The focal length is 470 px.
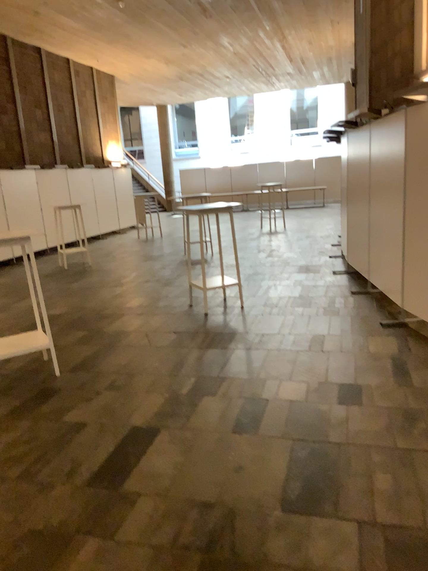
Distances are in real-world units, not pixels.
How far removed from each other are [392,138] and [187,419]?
324 centimetres

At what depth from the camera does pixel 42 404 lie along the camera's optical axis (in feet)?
11.4

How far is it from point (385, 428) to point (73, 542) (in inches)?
70.8

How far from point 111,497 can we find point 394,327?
3.11 m

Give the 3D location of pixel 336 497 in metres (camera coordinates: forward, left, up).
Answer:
(2.22, -0.58, -1.02)

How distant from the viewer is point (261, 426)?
292 centimetres

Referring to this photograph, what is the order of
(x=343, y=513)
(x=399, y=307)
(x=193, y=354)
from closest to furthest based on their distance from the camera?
(x=343, y=513), (x=193, y=354), (x=399, y=307)

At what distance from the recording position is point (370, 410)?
118 inches

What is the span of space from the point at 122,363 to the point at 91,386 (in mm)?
451

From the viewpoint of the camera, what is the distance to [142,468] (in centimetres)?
257

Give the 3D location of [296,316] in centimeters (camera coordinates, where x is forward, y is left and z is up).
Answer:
(495, -87, -39)

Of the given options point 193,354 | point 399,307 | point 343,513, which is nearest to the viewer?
point 343,513

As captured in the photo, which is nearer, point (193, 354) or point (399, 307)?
point (193, 354)

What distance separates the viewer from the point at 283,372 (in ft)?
12.1

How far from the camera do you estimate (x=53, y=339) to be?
4.77 metres

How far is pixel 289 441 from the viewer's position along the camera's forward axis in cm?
272

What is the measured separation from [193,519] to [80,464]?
842 millimetres

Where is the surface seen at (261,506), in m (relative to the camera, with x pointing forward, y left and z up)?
(2.20, -0.22, -1.05)

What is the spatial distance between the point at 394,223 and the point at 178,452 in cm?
309

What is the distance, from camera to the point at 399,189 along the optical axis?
438 centimetres

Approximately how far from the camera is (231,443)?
8.99 feet

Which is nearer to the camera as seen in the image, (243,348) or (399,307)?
(243,348)

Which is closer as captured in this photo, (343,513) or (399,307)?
(343,513)
